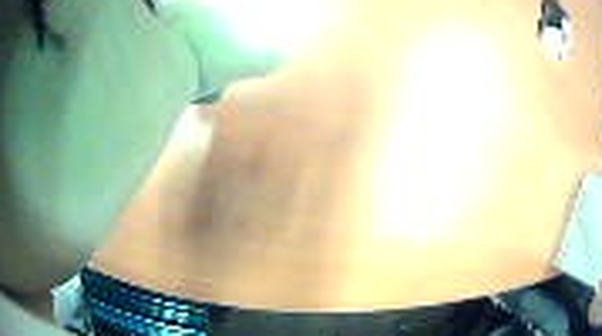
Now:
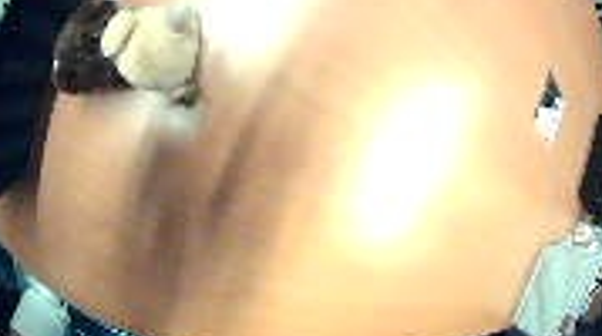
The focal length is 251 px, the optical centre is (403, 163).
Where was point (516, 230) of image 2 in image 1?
[543, 159]
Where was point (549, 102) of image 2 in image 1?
[555, 21]
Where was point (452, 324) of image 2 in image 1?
[486, 268]
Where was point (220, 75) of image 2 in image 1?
[202, 7]
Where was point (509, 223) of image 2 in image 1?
[534, 150]
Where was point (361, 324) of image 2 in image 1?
[377, 262]
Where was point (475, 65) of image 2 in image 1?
out of view
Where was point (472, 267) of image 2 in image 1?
[499, 198]
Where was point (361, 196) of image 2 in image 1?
[354, 109]
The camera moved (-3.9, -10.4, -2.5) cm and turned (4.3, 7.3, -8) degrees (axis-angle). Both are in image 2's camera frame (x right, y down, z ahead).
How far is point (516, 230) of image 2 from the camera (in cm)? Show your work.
Match in image 1: (543, 159)
Lens distortion: too large to triangulate
Estimated depth: about 63.8 cm
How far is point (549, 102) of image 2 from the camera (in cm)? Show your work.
Match in image 1: (555, 21)
Lens distortion: too large to triangulate
Estimated depth: about 61.7 cm
